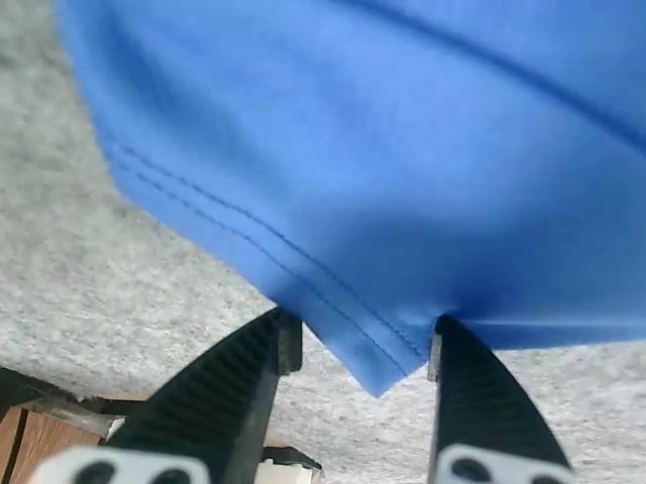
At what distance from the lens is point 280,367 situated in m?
0.115

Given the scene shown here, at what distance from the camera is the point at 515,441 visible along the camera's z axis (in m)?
0.079

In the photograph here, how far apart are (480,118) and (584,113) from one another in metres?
0.015

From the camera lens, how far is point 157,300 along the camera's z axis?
130mm

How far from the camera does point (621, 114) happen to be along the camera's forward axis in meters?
0.069

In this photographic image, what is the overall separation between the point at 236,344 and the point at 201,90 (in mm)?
57

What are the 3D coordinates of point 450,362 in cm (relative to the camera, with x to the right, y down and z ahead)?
(2.6, 2.6, 9.9)

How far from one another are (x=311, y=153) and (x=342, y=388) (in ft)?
0.318

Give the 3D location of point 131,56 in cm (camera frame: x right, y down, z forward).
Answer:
(-3.3, -3.0, 7.4)

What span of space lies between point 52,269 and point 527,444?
12.3 cm

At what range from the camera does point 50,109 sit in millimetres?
84

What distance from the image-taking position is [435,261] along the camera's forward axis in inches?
3.93

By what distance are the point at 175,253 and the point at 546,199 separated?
83 millimetres

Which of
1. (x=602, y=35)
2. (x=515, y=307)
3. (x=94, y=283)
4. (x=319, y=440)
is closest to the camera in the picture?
(x=602, y=35)

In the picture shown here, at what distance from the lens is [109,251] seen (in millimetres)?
115

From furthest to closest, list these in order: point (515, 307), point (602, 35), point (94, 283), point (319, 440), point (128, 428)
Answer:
1. point (319, 440)
2. point (94, 283)
3. point (515, 307)
4. point (128, 428)
5. point (602, 35)

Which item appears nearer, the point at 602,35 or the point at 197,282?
the point at 602,35

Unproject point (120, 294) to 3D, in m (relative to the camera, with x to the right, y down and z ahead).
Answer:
(-0.060, 0.015, 0.130)

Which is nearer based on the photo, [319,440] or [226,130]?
[226,130]

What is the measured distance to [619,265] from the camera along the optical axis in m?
0.092

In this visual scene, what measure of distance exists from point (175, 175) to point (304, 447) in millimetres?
157

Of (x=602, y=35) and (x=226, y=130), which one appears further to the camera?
(x=226, y=130)

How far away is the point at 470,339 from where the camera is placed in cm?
10.6
